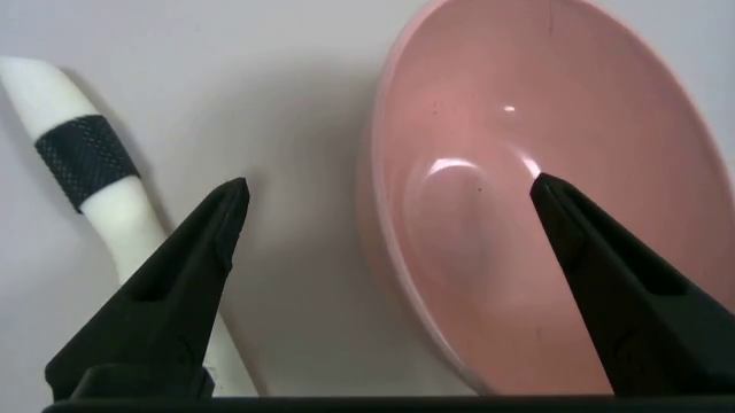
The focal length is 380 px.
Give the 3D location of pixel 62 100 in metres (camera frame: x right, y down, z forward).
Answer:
(-0.104, -0.037, 0.126)

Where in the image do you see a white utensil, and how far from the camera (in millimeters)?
(79, 149), 120 millimeters

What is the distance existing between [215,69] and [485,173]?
0.128m

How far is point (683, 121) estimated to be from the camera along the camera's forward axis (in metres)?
0.143

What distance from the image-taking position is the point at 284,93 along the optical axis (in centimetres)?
16.7

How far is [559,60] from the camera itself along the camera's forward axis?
0.155m

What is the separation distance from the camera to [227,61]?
16.1 cm

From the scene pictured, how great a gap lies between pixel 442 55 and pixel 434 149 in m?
0.041

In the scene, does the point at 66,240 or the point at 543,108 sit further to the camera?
the point at 543,108

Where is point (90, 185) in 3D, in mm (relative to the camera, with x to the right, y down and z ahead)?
(-89, -8, 118)

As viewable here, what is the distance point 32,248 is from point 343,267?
4.18 inches

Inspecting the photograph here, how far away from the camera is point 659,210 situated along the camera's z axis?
156 mm

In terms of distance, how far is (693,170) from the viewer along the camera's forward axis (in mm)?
144

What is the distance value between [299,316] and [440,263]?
0.066m

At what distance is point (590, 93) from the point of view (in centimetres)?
15.8

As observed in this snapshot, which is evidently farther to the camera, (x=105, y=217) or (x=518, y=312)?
(x=518, y=312)

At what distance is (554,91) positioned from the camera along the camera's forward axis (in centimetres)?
16.4

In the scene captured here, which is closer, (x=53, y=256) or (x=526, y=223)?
(x=53, y=256)
